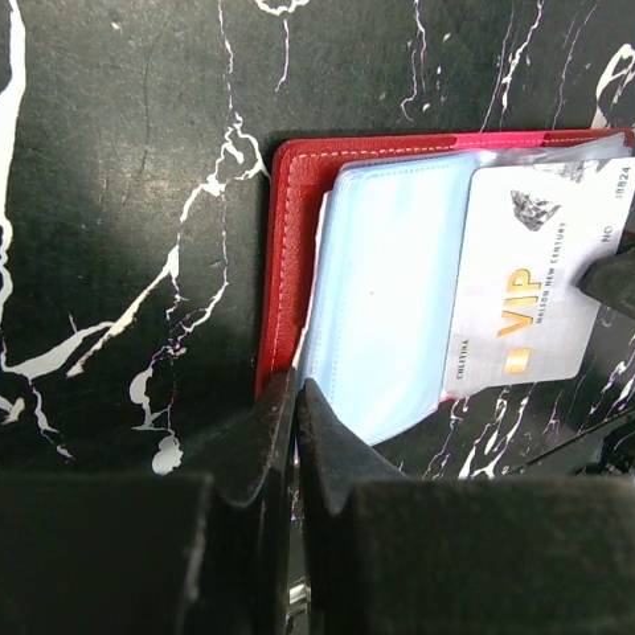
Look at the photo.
Is the pale credit card at pixel (544,218) in the direction the gripper goes when it moves left in the camera image? Answer: no
If someone wants to set a spoon beside the pale credit card at pixel (544,218) on the side opposite the gripper, which side, left or right, in the camera's view should they use? Answer: right
